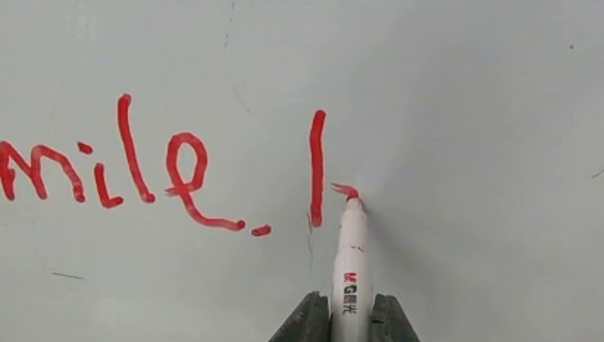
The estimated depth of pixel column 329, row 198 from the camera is 0.188 m.
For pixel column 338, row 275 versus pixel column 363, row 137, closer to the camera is pixel column 338, row 275.
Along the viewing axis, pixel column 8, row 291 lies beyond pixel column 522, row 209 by 0.067 m.
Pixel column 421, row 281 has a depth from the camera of 0.195 m.
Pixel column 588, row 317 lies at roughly 0.186 m from the camera.
